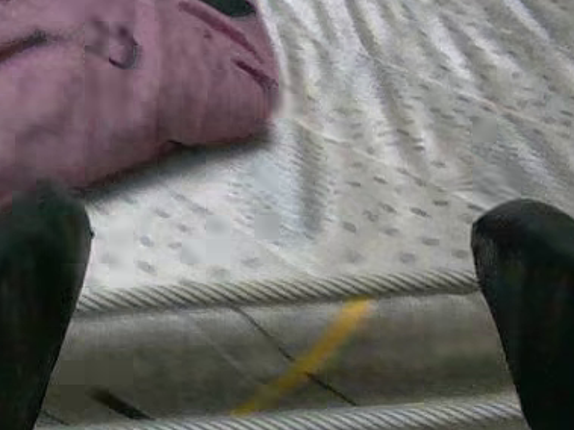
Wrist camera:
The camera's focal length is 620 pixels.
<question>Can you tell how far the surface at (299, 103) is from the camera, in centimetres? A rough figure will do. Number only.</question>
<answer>42</answer>
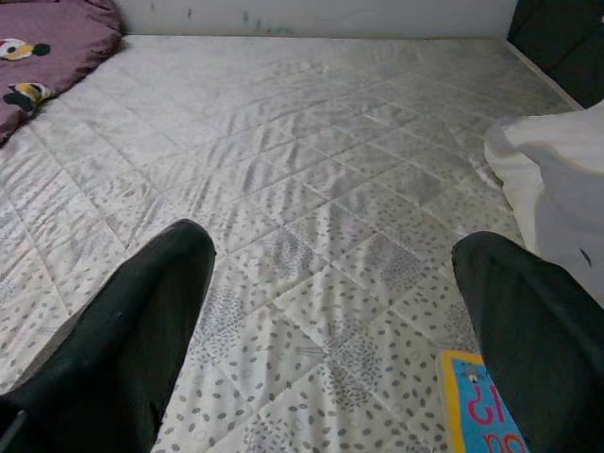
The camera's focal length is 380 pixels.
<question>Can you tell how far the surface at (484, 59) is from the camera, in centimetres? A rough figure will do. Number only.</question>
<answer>109</answer>
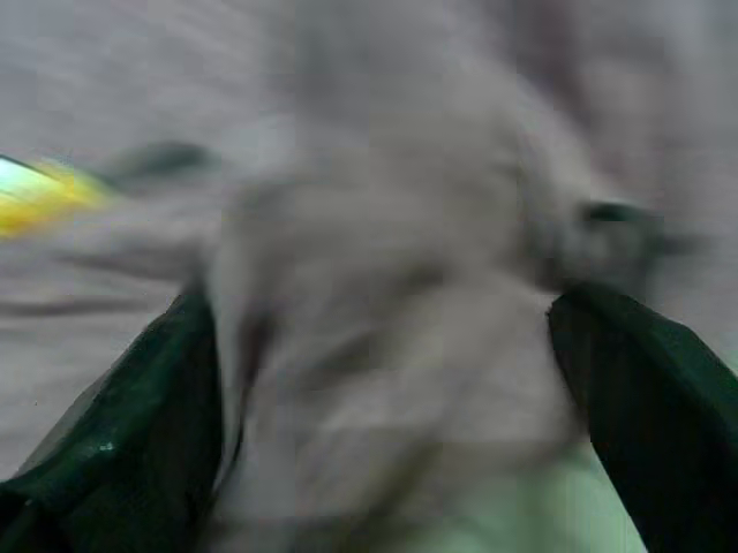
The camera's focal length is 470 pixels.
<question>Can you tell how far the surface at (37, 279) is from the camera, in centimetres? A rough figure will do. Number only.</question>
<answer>9</answer>
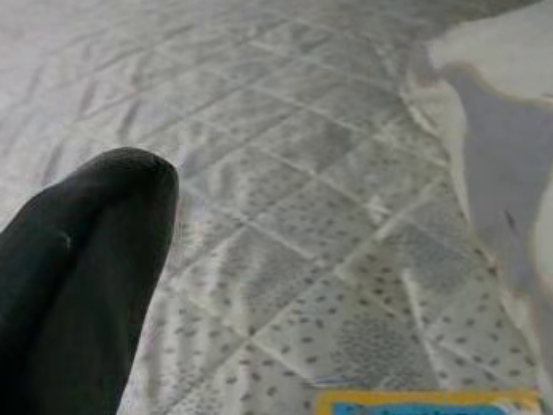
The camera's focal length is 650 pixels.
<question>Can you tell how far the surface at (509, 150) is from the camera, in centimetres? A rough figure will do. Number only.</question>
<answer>51</answer>
